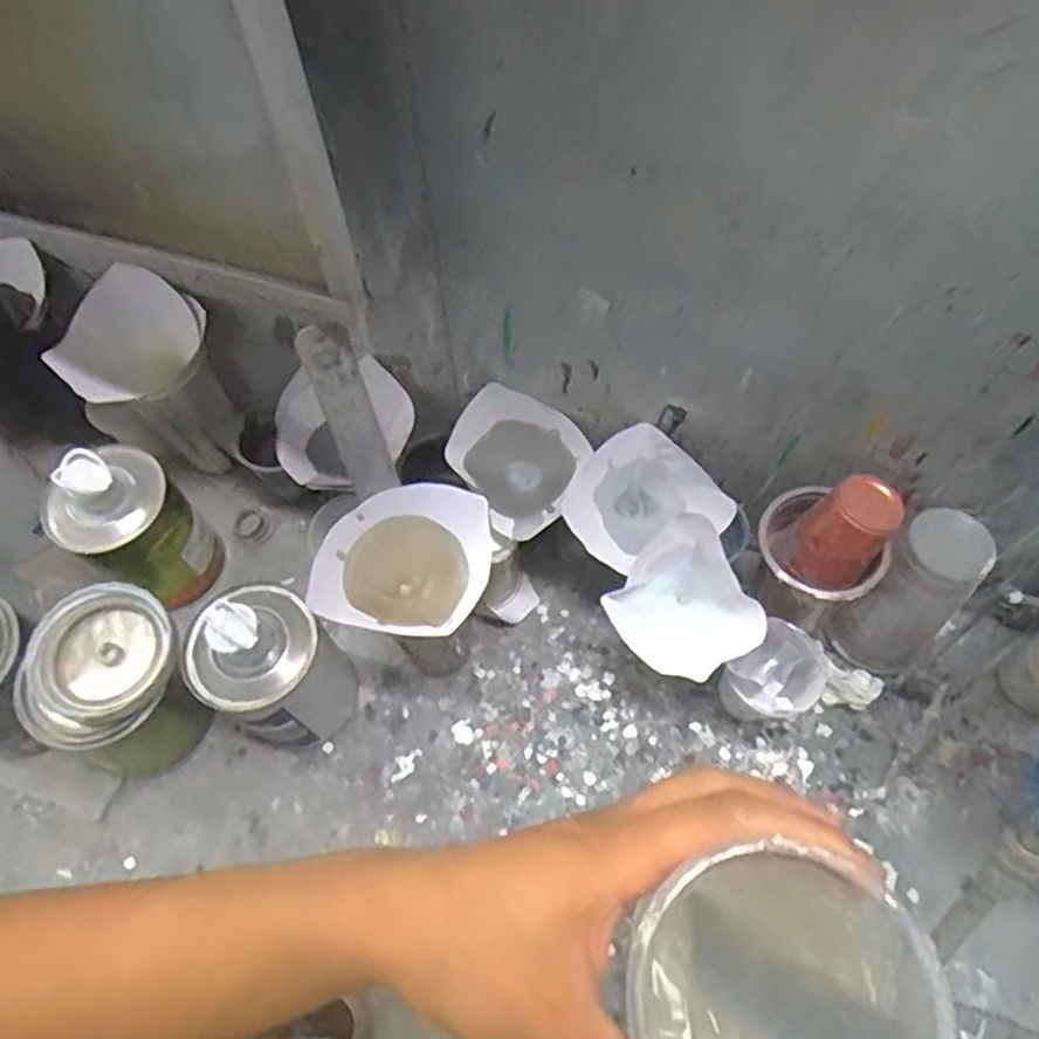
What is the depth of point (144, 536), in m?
0.618
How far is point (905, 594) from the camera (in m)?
0.585
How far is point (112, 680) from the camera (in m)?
0.569
